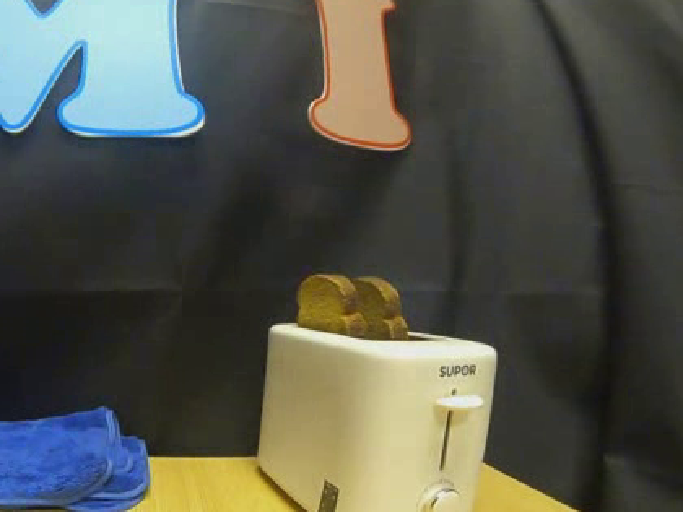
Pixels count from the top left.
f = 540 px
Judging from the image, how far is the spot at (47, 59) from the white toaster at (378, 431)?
Best guess: 510 mm.
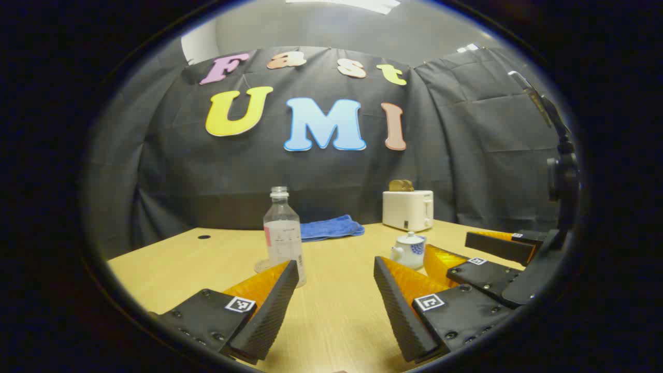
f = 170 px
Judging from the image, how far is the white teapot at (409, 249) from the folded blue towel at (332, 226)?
Best guess: 391 mm.
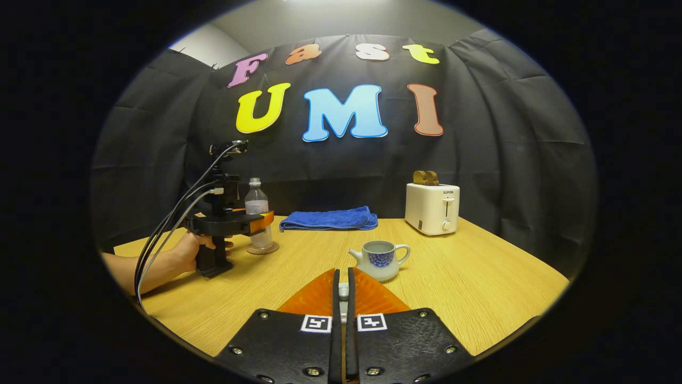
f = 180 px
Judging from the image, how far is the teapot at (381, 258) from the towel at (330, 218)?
Best guess: 364 mm.
